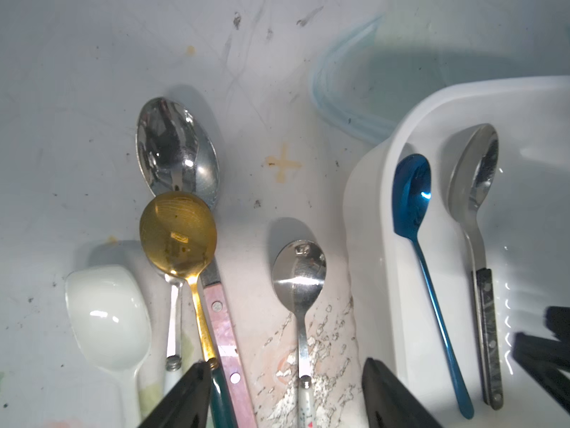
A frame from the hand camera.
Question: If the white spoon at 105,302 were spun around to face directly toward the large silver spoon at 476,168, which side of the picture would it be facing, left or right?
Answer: right

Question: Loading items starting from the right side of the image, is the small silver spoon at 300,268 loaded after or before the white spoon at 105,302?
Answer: before

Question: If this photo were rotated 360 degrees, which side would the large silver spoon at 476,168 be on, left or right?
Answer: right

